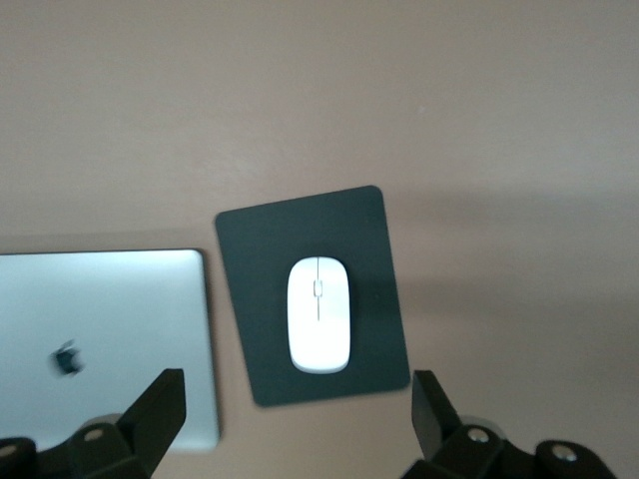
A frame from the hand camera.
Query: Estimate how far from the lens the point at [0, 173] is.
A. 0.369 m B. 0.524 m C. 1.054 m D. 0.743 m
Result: A
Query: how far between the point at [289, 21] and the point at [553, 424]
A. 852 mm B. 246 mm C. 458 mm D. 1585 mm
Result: C
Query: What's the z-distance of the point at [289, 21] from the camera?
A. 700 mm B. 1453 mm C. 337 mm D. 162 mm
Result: C
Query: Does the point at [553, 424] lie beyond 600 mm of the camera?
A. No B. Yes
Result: A
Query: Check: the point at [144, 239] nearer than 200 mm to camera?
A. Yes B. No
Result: B
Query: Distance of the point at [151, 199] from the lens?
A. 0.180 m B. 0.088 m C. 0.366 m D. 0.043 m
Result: C
